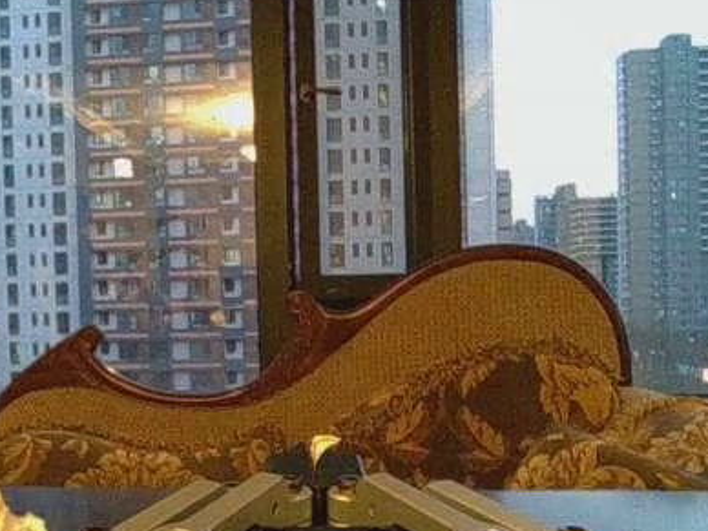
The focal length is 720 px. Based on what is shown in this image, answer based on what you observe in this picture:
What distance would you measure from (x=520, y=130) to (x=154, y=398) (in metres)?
1.357

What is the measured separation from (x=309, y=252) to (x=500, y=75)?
790mm

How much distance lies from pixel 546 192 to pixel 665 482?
52.93 inches

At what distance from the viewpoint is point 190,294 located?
2.253m

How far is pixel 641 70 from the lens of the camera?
2245 millimetres

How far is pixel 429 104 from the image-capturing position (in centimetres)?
223.7

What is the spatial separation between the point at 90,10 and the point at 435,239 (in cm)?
132.0

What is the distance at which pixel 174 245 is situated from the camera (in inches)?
88.66

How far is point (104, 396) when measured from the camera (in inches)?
63.11

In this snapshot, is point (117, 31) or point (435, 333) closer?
point (435, 333)

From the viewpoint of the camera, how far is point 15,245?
2.235m

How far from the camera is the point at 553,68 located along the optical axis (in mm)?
2245

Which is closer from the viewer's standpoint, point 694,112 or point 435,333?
point 435,333

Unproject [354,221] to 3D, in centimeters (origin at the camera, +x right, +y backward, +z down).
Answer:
(-0.2, -221.9, -13.5)

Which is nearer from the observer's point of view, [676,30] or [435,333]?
[435,333]

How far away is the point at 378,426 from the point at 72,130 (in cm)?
148.0

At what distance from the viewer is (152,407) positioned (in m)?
1.585

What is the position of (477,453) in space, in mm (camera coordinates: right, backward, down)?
(231, -1368, 357)

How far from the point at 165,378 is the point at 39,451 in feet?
2.833

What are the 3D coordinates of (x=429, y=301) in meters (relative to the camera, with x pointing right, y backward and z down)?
(0.164, -1.614, 0.082)

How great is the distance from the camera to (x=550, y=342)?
1.419 meters
